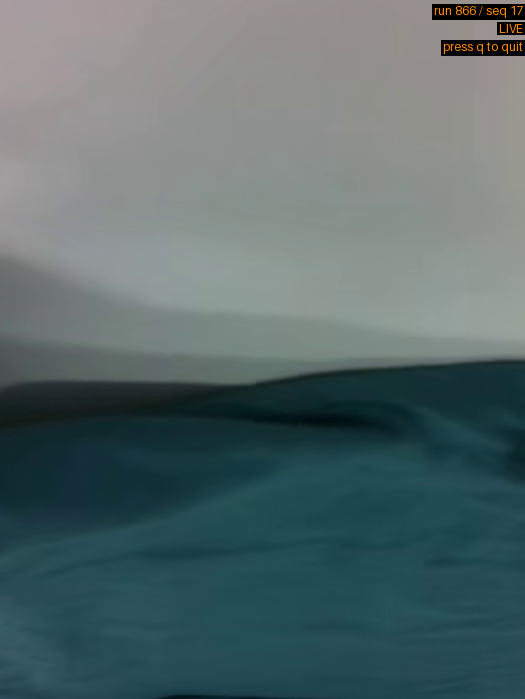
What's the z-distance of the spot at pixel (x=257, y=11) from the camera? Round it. 13 centimetres
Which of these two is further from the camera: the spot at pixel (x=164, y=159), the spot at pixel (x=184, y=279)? the spot at pixel (x=184, y=279)
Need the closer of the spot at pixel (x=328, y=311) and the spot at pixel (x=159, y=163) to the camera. the spot at pixel (x=159, y=163)
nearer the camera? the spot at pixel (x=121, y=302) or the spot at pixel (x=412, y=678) the spot at pixel (x=121, y=302)
